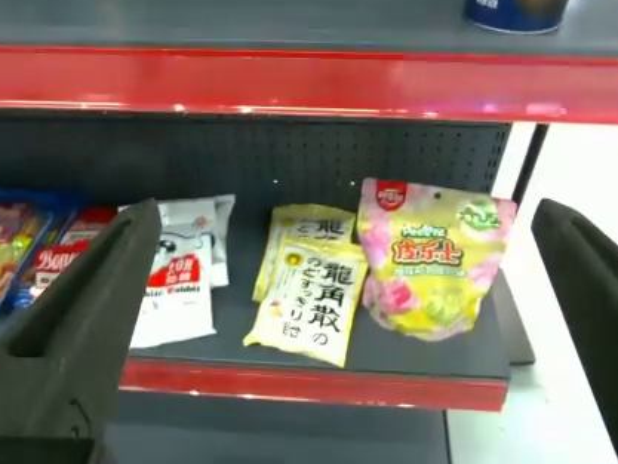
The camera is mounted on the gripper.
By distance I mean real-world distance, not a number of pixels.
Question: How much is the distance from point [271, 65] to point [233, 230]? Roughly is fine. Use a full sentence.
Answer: In the real scene, point [271, 65] and point [233, 230] are separated by 49 centimeters, point to point.

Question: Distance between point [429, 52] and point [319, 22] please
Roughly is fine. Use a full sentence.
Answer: The Euclidean distance from point [429, 52] to point [319, 22] measures 8 centimeters.

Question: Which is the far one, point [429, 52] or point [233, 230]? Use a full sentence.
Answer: Of point [429, 52] and point [233, 230], the one sitting further away is point [233, 230].

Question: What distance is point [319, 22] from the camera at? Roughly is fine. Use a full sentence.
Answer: From the lens, point [319, 22] is about 33 centimeters away.

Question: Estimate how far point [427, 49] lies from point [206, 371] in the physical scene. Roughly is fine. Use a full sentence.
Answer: Measured point to point, point [206, 371] and point [427, 49] are 48 centimeters apart.

